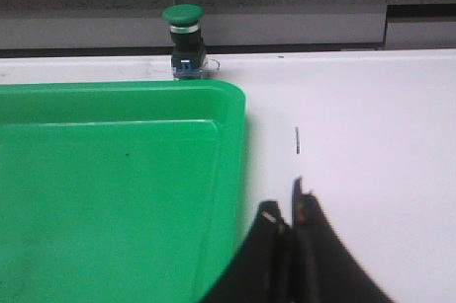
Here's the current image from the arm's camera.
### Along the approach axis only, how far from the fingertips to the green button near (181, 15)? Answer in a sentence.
Along where the gripper points, the separation between its tips and the green button near (181, 15) is 0.348m.

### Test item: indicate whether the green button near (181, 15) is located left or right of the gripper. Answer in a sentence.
Aligning the TCP with the green button near (181, 15) requires a shift to the left.

